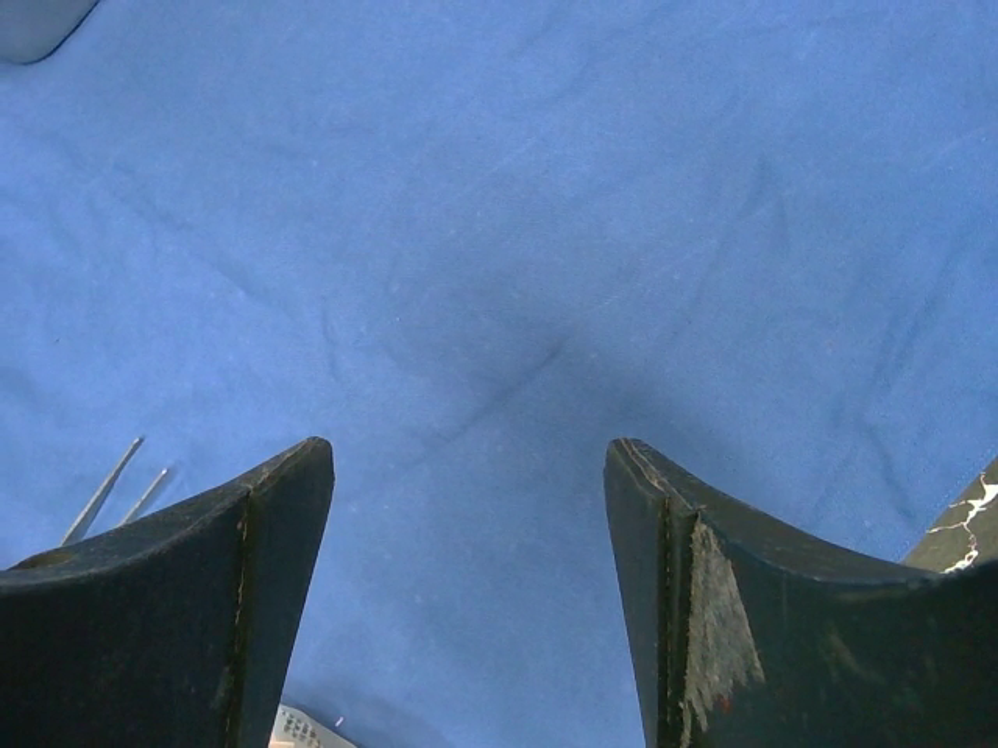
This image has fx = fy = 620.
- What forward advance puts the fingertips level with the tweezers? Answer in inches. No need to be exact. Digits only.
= 2
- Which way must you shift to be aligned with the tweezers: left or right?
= left
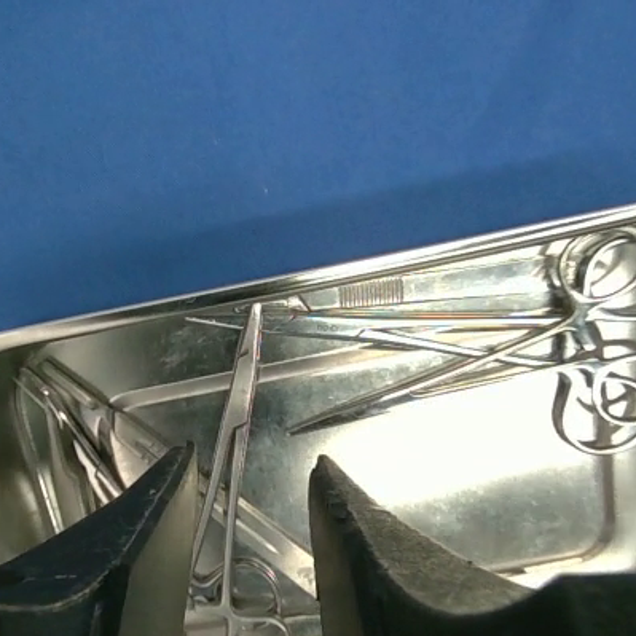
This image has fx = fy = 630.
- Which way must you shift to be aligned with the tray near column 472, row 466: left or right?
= right
